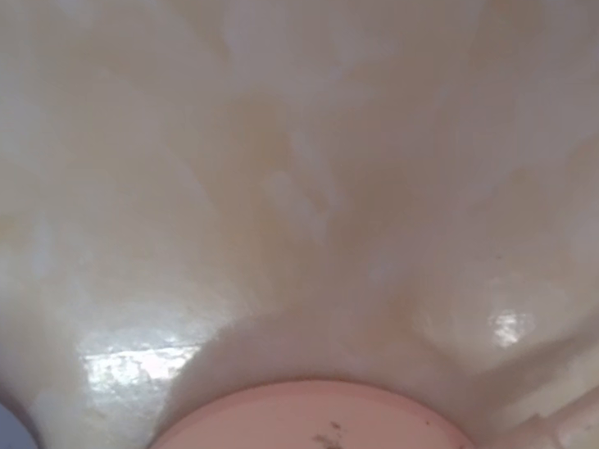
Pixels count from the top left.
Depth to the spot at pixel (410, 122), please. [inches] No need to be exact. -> 4
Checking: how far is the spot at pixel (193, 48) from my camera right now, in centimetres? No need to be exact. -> 10
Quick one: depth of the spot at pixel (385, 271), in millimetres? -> 109
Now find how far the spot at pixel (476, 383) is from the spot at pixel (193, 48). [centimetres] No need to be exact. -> 9
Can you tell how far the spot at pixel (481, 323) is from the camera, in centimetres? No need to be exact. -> 11
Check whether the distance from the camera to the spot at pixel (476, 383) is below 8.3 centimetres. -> nope
